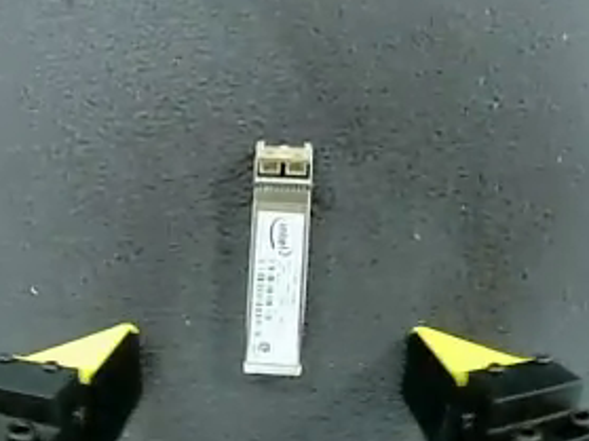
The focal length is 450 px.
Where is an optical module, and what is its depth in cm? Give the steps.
Pixel: (275, 264)
Endpoints: (274, 374), (284, 146)
Size in pixels = √((284 − 274)² + (374 − 146)²) = 228 px
True size ≈ 5.5 cm
Distance = focal length × true size / size in pixels = 450 × 5.5 / 228 = 10.9 cm
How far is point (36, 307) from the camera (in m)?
0.112
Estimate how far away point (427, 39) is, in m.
0.120
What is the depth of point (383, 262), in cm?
11.0
